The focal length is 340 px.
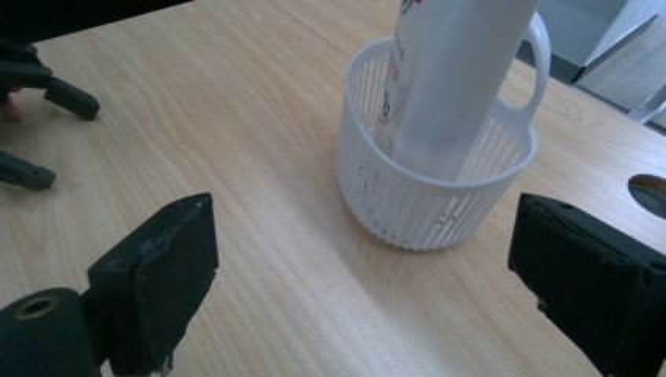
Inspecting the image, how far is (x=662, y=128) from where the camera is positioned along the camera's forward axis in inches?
47.68

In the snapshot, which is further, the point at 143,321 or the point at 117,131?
the point at 117,131

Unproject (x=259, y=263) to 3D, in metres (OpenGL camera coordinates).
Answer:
(-0.049, -0.051, -0.236)

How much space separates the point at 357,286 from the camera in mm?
227

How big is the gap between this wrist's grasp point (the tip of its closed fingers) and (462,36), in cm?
8.9

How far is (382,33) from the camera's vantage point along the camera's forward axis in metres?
0.436

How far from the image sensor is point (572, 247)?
2.79 inches

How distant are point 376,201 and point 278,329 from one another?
9.9cm

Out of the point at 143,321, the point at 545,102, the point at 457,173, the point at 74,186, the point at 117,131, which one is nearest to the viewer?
the point at 143,321

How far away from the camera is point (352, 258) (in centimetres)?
24.0

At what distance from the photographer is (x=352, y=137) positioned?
0.204m

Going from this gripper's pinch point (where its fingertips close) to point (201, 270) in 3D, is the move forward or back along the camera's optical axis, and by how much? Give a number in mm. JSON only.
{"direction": "back", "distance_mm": 30}

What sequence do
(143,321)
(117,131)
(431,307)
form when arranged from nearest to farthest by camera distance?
(143,321)
(431,307)
(117,131)

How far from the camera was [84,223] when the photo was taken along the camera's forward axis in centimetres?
25.3

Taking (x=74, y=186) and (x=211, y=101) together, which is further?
(x=211, y=101)

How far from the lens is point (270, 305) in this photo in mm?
218

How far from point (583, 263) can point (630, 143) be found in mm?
355

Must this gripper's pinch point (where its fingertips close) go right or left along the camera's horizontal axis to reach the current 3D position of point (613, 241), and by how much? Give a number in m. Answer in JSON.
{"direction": "right", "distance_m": 0.046}

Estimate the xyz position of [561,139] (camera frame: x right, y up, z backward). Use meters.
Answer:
(0.222, 0.049, -0.327)

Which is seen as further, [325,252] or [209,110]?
[209,110]

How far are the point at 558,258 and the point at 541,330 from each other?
0.581 feet

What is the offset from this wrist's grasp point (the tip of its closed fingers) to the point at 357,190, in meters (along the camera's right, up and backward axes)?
(0.008, 0.007, -0.120)

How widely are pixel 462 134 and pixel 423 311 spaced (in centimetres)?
11.6

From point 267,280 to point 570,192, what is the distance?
25.8cm

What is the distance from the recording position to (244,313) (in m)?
0.214

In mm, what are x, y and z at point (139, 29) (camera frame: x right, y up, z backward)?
(-243, 203, -427)

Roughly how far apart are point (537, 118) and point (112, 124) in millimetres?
418
